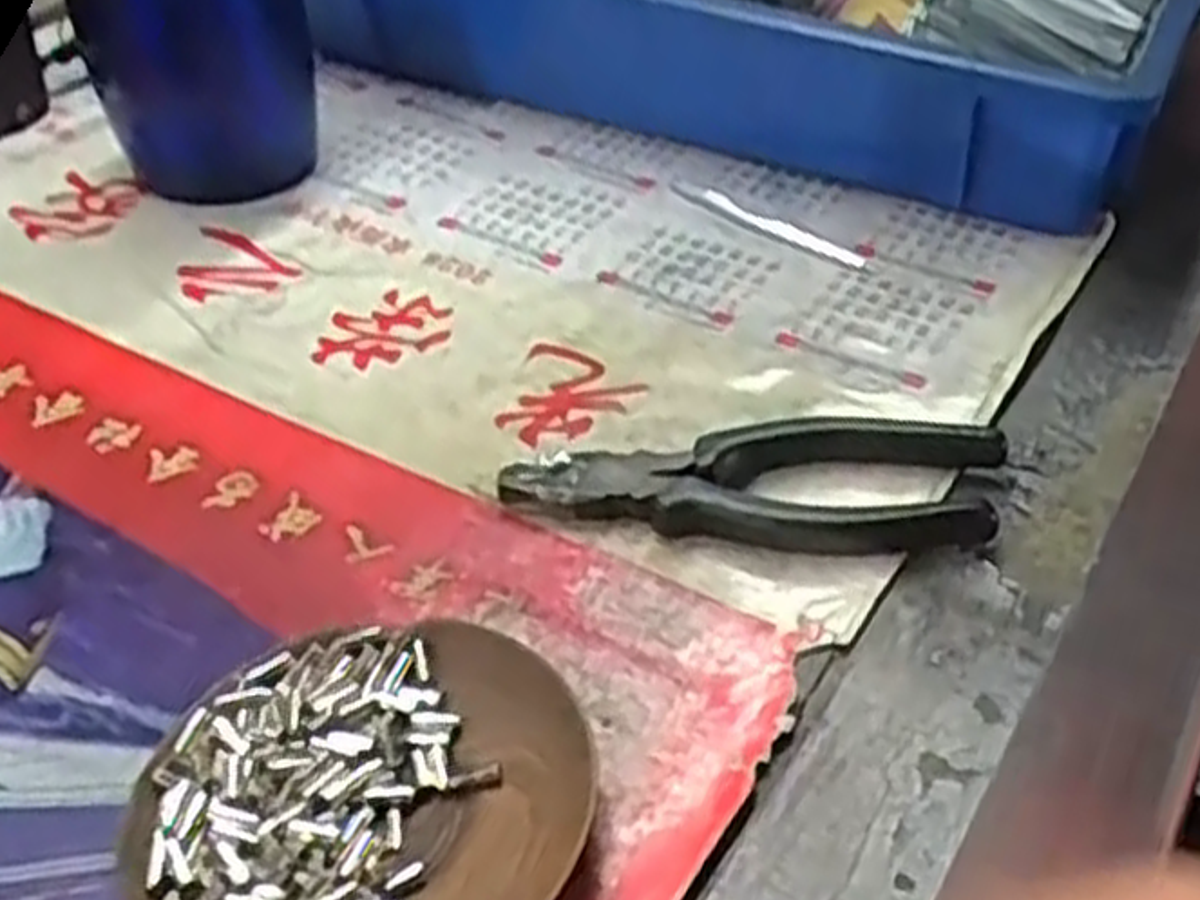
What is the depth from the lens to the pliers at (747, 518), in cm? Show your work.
Edge pixels: (501, 469), (996, 469)
True span across the view ≈ 16.4 cm
Span in pixels = 996 - 501 = 495 px
Focal length ≈ 1330 px
Distance from the camera = focal length × true span / span in pixels = 1330 × 16.4 / 495 = 44.1 cm
